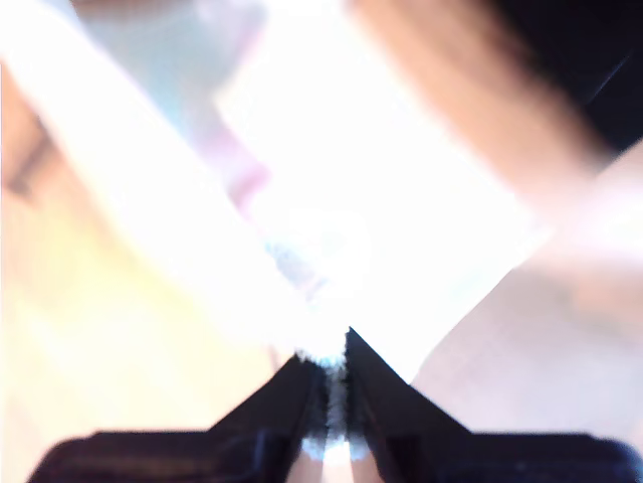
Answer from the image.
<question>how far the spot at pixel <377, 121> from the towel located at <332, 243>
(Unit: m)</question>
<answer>About 0.073 meters</answer>
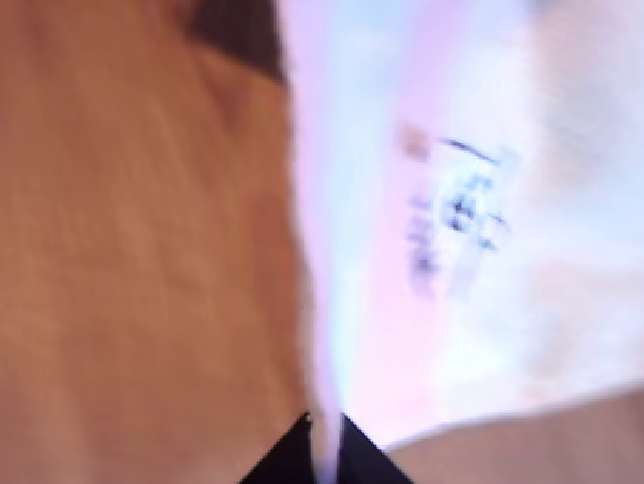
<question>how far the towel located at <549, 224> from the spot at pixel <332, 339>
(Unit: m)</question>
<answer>About 0.057 meters</answer>
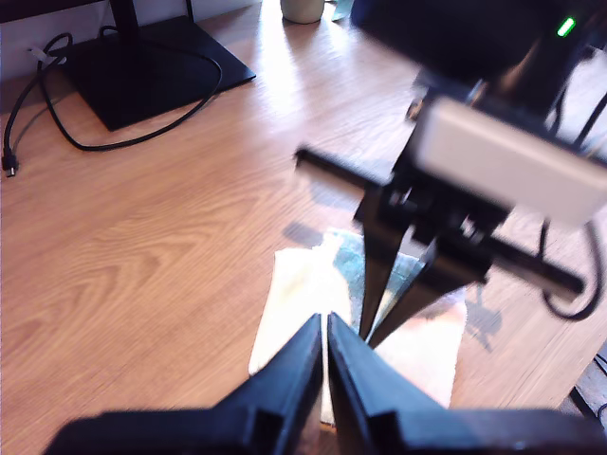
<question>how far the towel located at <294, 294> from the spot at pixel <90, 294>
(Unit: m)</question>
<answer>About 0.152 meters</answer>
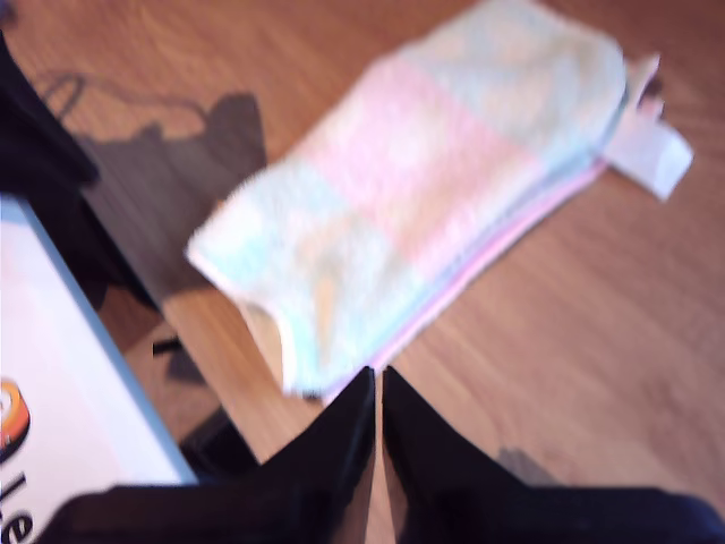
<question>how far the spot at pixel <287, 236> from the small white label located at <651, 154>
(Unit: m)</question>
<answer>About 0.190 meters</answer>
